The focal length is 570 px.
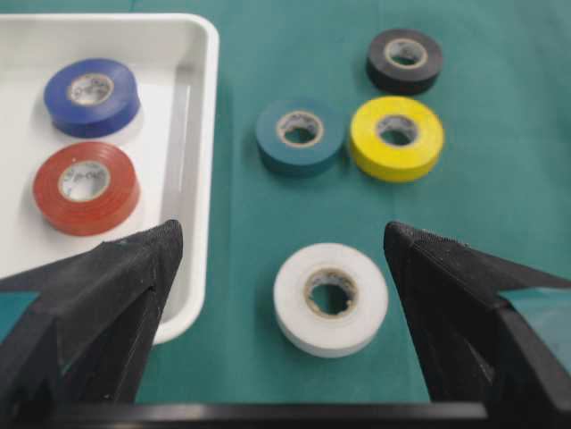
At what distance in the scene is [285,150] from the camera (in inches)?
17.86

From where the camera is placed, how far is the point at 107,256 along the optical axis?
0.125 metres

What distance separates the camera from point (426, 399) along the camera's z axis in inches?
14.63

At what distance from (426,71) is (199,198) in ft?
0.787

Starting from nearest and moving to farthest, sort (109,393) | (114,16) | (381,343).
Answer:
(109,393) < (381,343) < (114,16)

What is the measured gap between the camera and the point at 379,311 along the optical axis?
384 millimetres

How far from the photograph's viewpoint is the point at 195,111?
1.574 ft

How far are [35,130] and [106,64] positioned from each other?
0.270 feet

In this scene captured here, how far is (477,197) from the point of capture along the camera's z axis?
1.499ft

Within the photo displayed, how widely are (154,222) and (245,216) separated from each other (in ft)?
0.230

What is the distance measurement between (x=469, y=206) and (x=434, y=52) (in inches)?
6.08

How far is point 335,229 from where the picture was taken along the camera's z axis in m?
0.439

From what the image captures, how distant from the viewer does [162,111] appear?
49.9cm

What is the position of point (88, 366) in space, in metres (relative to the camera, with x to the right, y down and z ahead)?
(-0.043, 0.034, 0.128)

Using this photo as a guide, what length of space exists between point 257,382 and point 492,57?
1.235 ft

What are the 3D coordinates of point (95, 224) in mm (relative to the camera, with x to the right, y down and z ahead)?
(-137, 7, 420)

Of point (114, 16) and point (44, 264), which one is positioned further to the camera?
point (114, 16)

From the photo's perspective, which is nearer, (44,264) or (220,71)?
(44,264)

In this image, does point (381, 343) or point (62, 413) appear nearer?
point (62, 413)

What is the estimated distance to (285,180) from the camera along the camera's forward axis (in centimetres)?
46.2

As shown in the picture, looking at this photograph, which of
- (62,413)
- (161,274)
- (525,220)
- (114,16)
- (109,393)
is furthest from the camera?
(114,16)

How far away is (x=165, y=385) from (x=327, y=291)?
0.128m

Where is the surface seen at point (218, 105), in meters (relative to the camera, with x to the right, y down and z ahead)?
(-0.056, -0.096, 0.505)
